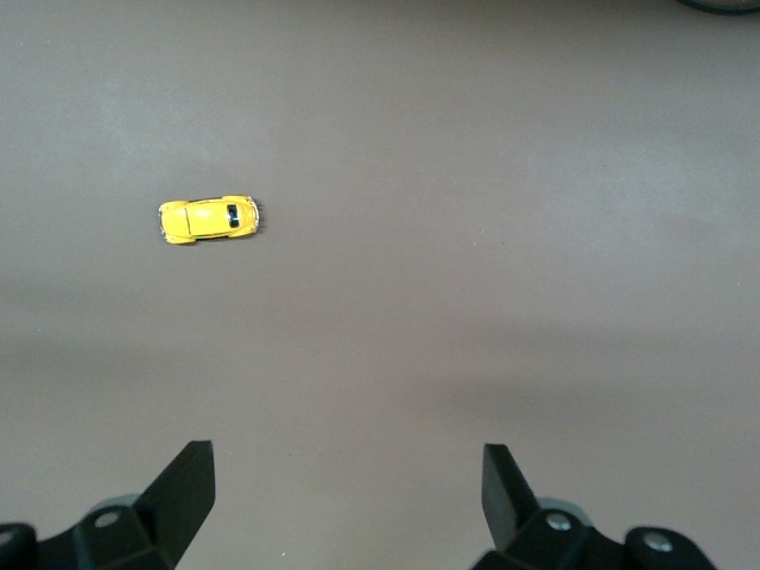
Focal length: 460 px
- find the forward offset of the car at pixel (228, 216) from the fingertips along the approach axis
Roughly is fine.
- 345 millimetres
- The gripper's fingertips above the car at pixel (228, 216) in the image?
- no
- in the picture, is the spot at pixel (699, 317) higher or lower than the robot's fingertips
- higher
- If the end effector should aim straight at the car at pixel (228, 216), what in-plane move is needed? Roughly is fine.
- left by 152 millimetres, up by 96 millimetres
